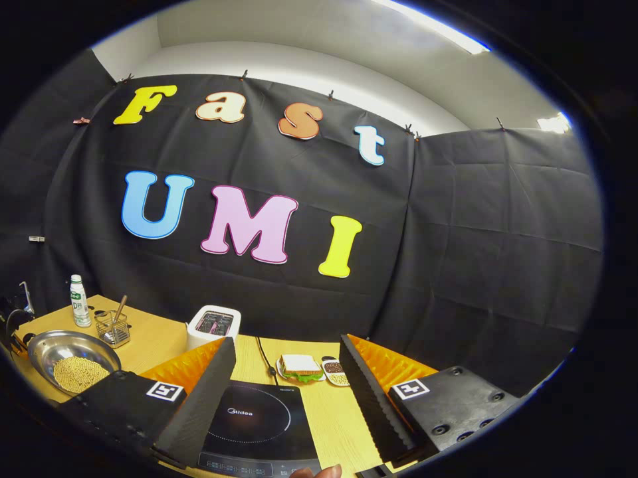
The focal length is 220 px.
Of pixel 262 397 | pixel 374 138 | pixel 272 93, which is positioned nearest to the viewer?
pixel 262 397

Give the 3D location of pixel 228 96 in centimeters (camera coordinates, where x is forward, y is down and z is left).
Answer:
(78.4, -83.5, 41.6)

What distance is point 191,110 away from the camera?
71.8 centimetres

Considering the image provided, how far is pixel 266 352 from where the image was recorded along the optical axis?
0.627 m

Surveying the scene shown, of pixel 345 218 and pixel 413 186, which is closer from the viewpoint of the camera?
pixel 345 218

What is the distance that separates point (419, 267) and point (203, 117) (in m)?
1.359

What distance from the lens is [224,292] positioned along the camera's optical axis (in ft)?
2.691

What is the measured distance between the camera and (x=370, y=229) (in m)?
1.064

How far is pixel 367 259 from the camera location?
1060 millimetres

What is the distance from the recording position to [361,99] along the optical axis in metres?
1.146

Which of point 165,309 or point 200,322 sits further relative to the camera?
point 165,309

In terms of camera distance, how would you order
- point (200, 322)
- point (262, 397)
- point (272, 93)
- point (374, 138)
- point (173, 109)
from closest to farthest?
1. point (262, 397)
2. point (200, 322)
3. point (173, 109)
4. point (272, 93)
5. point (374, 138)

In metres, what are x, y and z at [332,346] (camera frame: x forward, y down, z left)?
(0.766, 0.485, -0.070)

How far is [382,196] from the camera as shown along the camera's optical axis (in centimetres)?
109.8

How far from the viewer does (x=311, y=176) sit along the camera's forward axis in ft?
3.132

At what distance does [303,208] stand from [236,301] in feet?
1.786

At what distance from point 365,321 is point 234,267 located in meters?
0.756

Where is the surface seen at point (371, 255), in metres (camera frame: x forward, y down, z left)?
(1.066, 0.091, -0.266)

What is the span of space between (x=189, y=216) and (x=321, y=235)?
1.919 feet

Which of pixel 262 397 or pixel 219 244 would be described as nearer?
pixel 262 397

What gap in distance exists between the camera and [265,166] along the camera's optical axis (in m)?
0.875

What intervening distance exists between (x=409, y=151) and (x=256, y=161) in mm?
987

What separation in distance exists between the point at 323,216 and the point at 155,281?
0.819 meters
